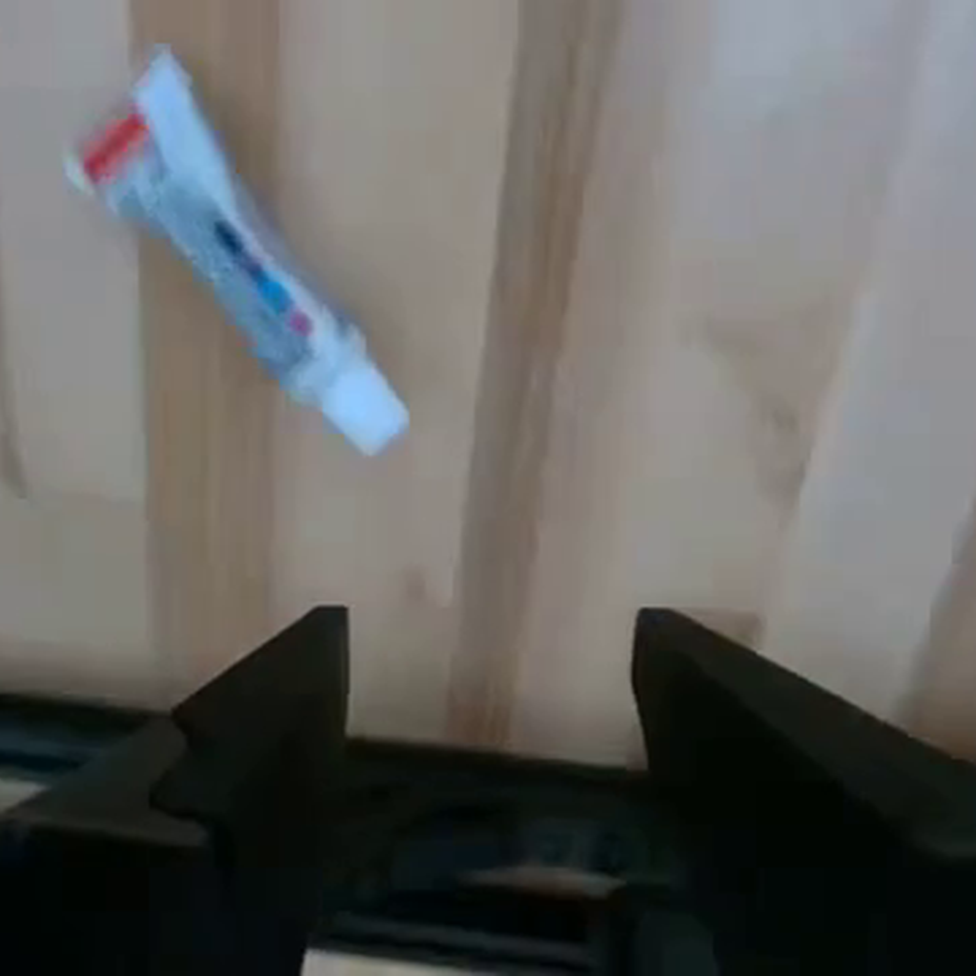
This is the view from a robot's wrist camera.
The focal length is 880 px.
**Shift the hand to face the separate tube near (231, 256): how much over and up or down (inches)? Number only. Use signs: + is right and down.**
[-2.0, -1.4]

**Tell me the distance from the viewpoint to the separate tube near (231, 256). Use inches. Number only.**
8.0

